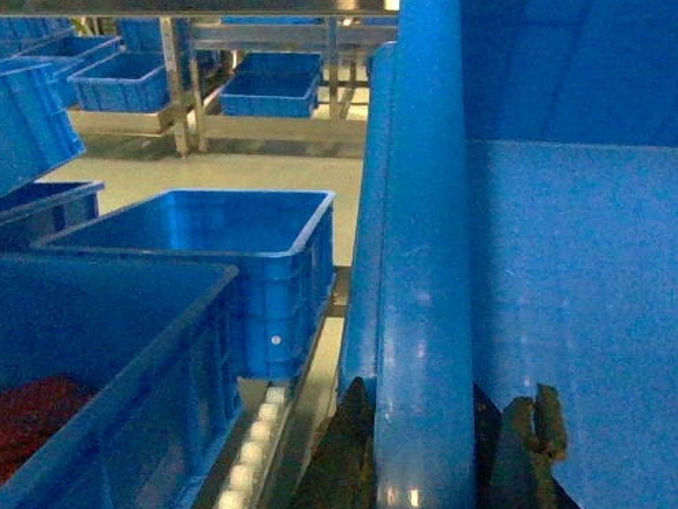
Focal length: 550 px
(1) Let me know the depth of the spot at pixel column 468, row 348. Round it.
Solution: 9 centimeters
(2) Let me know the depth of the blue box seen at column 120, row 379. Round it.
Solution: 35 centimeters
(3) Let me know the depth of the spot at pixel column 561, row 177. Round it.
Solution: 29 centimeters
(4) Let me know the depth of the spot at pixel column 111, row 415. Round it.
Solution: 33 centimeters
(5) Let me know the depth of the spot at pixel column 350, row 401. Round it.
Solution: 8 centimeters
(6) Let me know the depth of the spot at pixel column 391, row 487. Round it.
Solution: 7 centimeters
